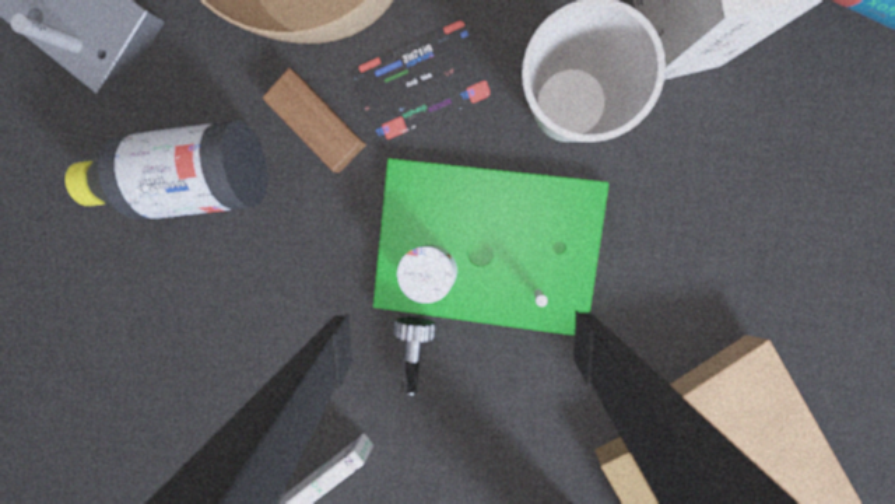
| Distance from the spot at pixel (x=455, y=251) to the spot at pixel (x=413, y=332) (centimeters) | 6 cm |
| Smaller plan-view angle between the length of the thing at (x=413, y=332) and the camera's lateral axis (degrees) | 84 degrees |
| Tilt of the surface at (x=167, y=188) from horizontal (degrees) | 26 degrees |
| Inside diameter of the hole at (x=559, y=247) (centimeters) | 1 cm |
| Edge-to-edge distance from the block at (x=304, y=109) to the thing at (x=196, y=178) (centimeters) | 2 cm |
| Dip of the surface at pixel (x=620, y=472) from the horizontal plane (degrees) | 0 degrees |
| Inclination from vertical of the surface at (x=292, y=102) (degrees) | 90 degrees |
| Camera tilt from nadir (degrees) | 8 degrees |
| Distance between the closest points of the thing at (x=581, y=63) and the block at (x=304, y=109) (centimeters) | 12 cm |
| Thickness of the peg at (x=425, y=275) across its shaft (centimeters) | 4 cm |
